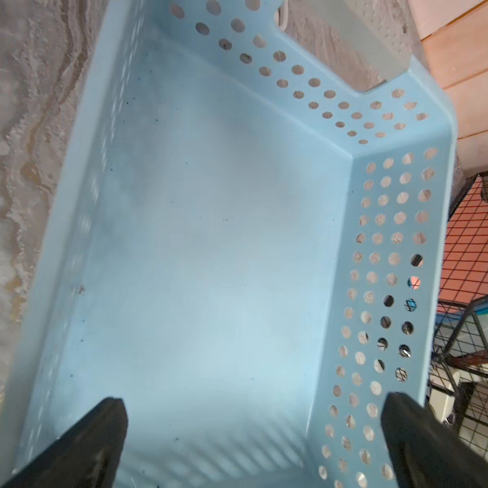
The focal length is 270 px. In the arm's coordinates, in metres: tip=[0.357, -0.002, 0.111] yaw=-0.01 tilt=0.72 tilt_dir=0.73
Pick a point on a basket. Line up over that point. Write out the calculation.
Basket: at (233, 297)
Spot straight below the gripper: (173, 334)
Error right in the picture ~ 0.042 m
Error up in the picture ~ 0.018 m
Picture right, in the arm's axes = (cos(yaw), sin(yaw)) = (cos(-0.01), sin(-0.01)) = (1.000, -0.010)
Picture up, in the arm's axes = (-sin(yaw), cos(yaw)) = (0.010, 1.000)
Move = error right * picture right + error up * picture up = 0.042 * (1.000, -0.010) + 0.018 * (0.010, 1.000) = (0.042, 0.018) m
Target = tip + move = (0.357, -0.002) + (0.042, 0.018) = (0.399, 0.016) m
Distance to move = sqrt(0.042**2 + 0.018**2) = 0.046 m
Already lined up (within 0.02 m)? 0.046 >= 0.02, so no
